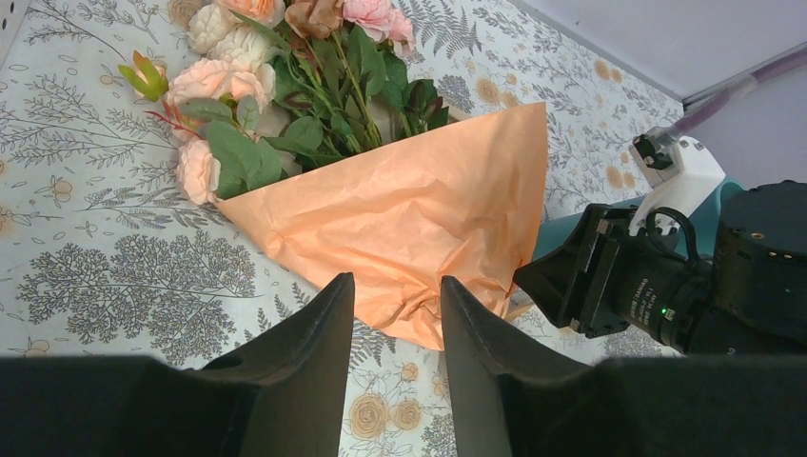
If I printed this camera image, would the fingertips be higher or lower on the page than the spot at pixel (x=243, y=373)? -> higher
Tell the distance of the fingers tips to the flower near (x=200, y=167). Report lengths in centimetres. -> 23.5 cm
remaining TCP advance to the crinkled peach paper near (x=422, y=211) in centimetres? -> 17.6 cm
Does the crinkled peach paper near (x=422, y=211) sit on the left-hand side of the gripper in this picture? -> no
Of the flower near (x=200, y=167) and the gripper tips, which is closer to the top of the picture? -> the flower near (x=200, y=167)
